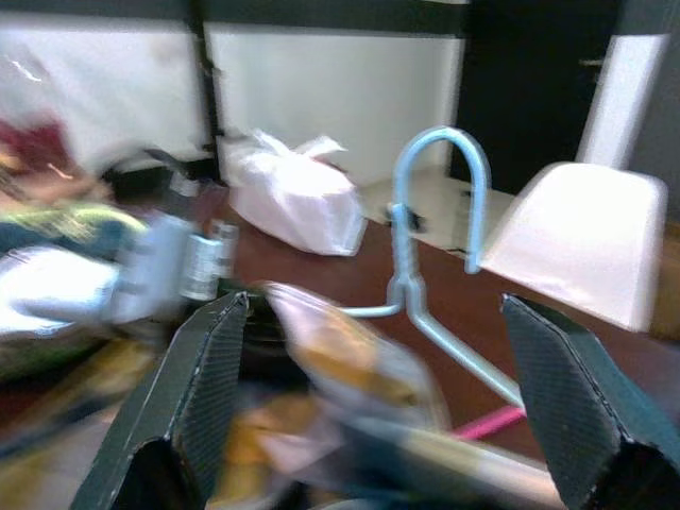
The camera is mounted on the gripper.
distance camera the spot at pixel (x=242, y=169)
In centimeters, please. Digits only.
71.5

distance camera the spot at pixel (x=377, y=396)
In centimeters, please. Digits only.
24.8

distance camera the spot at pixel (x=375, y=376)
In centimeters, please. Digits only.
24.4

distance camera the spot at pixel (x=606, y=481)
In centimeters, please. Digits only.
6.8

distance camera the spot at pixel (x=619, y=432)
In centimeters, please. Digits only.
6.4

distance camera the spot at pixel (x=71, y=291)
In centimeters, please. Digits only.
29.5

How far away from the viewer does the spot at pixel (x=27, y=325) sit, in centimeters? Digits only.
29.4

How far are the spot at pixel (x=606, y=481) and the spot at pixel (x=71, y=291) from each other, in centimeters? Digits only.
31.9

